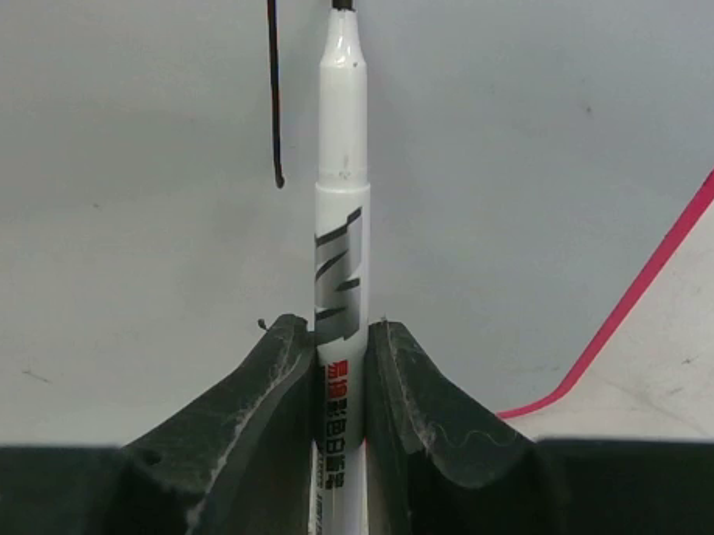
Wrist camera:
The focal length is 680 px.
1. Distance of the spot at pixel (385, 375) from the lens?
0.104 m
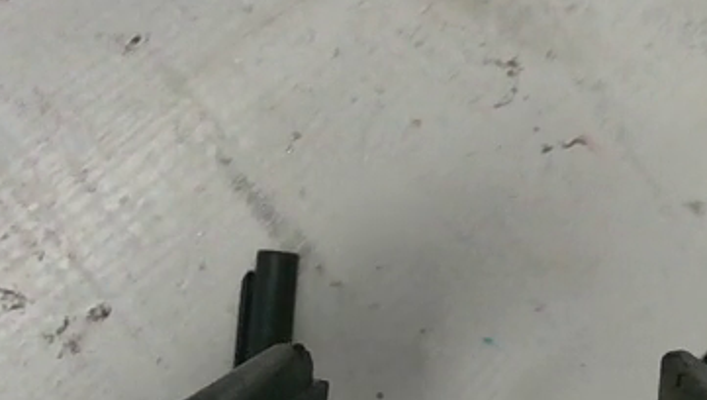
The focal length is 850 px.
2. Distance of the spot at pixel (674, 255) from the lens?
0.248 m
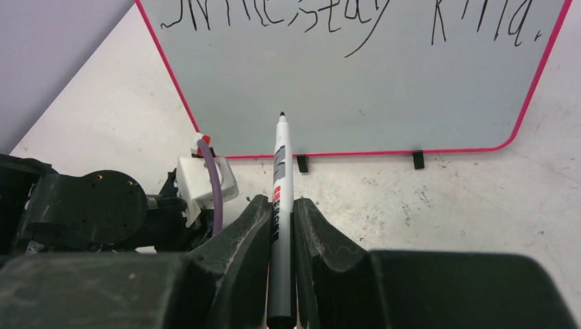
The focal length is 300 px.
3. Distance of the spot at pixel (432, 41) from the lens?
0.301 m
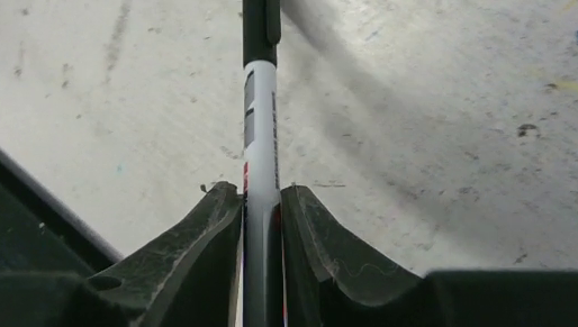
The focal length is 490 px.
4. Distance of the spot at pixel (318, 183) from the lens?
0.195 m
